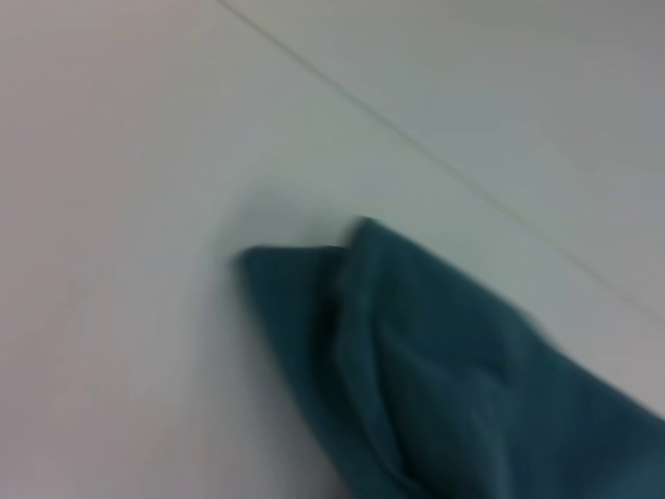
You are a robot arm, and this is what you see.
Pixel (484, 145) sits 385 millimetres from the camera.
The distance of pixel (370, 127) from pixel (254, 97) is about 69 millimetres.
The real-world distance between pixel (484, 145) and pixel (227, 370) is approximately 234 millimetres.
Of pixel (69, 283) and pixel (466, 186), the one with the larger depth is pixel (466, 186).
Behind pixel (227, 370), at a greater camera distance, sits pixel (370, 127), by 108 millimetres.
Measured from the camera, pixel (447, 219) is 332 millimetres away.
